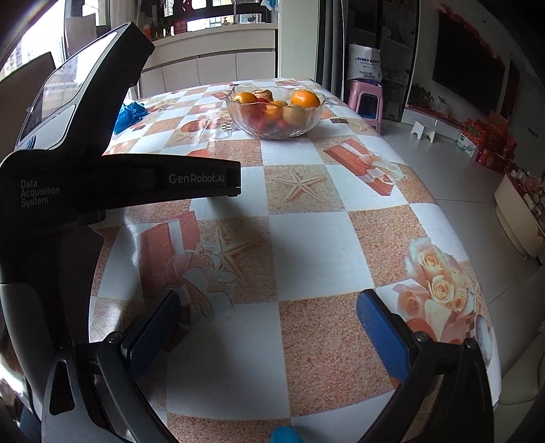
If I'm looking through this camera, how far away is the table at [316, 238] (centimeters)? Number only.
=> 14.2
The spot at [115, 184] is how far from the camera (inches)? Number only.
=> 2.4
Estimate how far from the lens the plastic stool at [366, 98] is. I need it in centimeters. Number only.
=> 127.7
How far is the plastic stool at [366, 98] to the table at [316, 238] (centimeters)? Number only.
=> 173.0
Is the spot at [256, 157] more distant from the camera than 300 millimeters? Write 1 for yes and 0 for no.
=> 0
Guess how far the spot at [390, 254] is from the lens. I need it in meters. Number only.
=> 0.130
